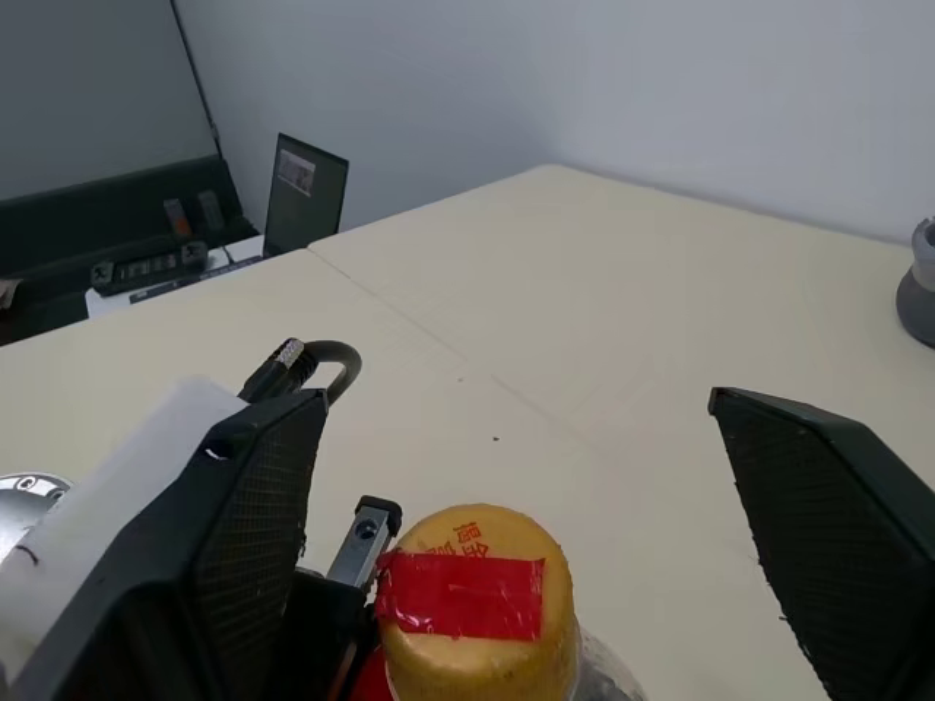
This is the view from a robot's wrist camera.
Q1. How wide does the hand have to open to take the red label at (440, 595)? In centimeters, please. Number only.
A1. 1.2

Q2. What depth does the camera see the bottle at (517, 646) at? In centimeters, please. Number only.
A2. 8.3

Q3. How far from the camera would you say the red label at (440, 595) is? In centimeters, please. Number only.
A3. 9.1

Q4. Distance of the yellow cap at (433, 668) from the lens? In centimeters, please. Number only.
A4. 8.3

